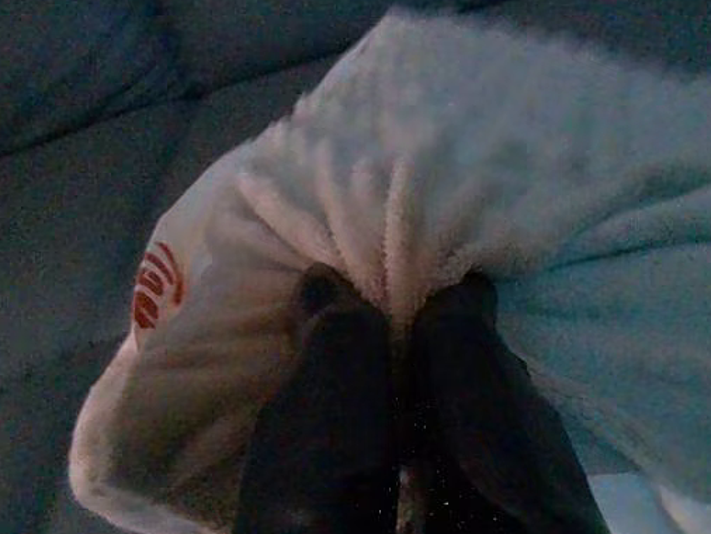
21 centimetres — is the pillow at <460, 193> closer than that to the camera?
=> Yes.
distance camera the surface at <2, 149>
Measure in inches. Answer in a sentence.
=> From where the picture was taken, the surface at <2, 149> is about 20.4 inches away.
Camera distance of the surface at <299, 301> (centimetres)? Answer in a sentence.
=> The z-distance from the camera to the surface at <299, 301> is 9.4 centimetres.
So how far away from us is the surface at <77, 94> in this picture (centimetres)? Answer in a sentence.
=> The camera sees the surface at <77, 94> at a depth of 51.0 centimetres.
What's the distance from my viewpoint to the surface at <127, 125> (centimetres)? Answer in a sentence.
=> The depth of the surface at <127, 125> is 47.6 centimetres.
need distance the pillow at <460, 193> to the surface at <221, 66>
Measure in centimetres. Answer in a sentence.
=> The distance from the pillow at <460, 193> to the surface at <221, 66> is 45.8 centimetres.
